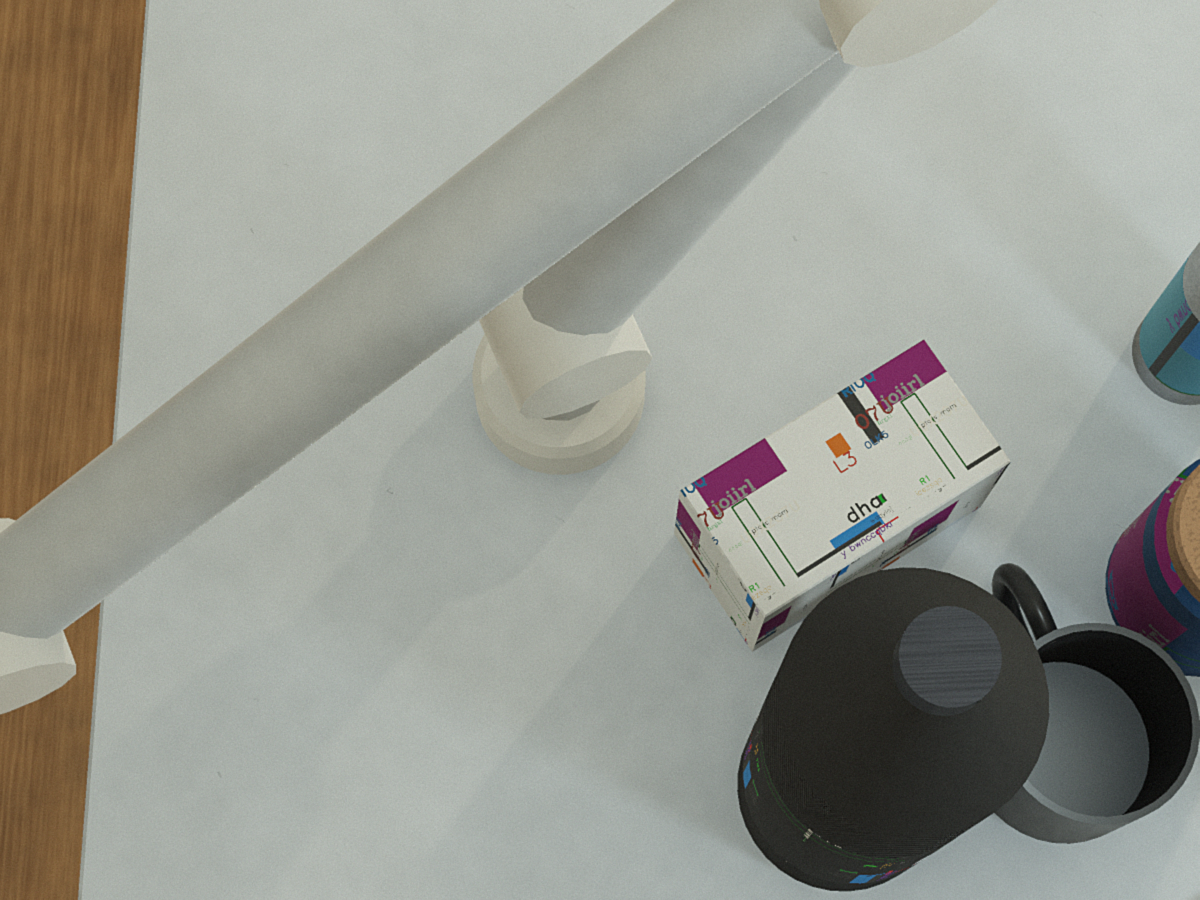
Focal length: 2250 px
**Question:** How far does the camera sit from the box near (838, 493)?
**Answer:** 91.0 centimeters

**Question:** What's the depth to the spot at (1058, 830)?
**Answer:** 91.1 centimeters

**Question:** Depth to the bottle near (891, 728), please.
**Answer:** 68.6 centimeters

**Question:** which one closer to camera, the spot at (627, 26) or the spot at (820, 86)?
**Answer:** The spot at (820, 86)

